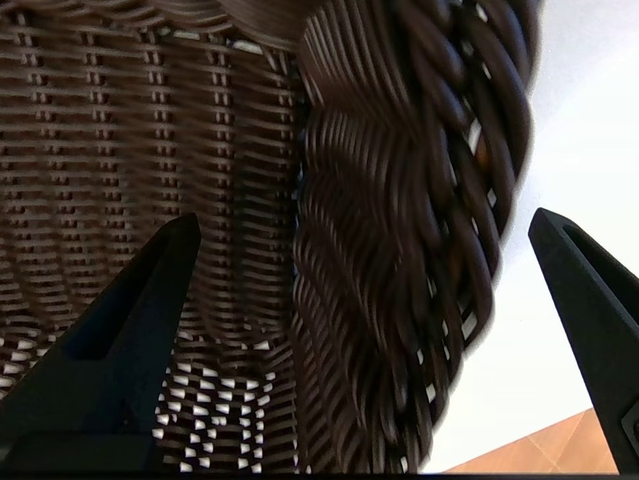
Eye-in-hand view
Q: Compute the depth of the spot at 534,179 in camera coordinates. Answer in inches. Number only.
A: 7.3
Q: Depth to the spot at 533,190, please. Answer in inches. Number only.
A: 7.4
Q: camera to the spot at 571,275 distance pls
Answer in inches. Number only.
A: 4.0
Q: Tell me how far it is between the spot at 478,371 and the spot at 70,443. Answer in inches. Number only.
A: 8.4
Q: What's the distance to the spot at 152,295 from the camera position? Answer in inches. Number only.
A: 3.6
